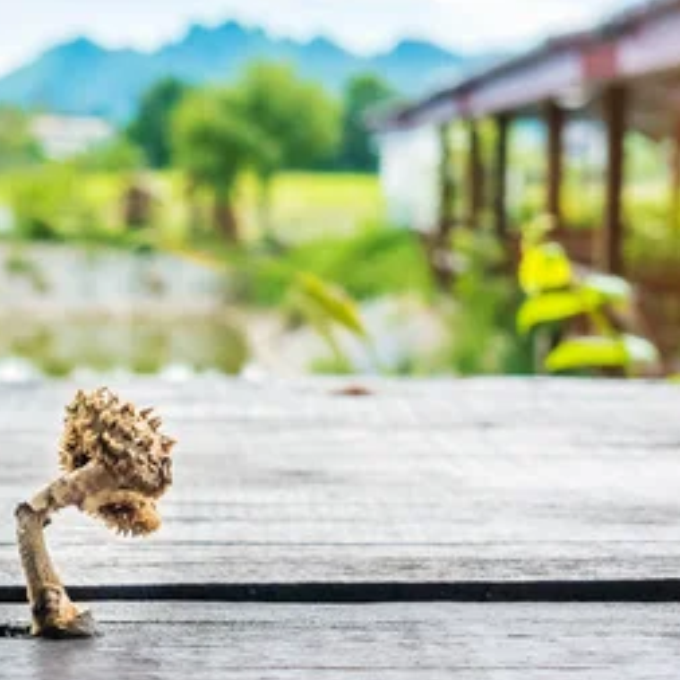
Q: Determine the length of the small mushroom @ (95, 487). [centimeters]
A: 4.3
